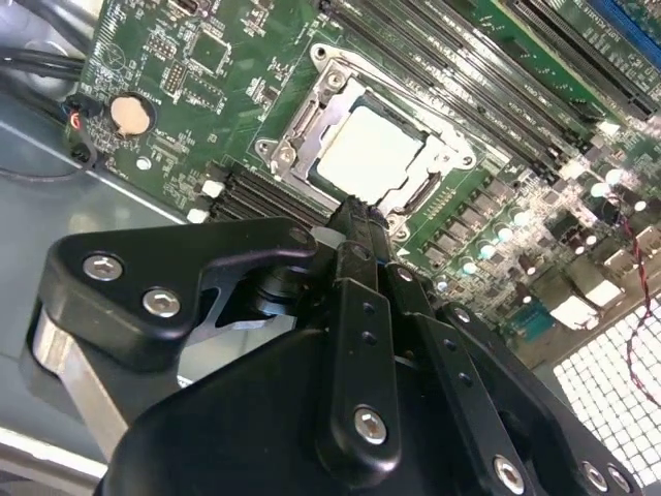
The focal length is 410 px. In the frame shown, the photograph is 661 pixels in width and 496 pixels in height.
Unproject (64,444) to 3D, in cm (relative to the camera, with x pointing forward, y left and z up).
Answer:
(12.0, 7.8, -5.9)

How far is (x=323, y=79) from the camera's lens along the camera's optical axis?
19.7 centimetres

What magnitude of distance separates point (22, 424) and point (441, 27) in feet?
0.711

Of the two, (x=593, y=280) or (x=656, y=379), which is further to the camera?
(x=593, y=280)

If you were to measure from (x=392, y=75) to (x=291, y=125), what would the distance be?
0.055 m

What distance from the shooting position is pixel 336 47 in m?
0.193

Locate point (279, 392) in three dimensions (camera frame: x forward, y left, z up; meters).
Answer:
(0.069, 0.008, -0.025)

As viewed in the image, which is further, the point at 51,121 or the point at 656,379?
the point at 51,121

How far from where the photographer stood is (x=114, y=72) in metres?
0.205

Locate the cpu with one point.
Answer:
[369,156]

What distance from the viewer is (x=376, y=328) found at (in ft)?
0.283

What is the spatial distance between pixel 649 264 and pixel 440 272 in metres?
0.112

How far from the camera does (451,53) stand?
0.190m

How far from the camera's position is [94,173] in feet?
0.745

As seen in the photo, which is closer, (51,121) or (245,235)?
(245,235)

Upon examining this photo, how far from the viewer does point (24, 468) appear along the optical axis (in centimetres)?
12.2

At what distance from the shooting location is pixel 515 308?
0.885ft

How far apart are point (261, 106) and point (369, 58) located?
0.059 m
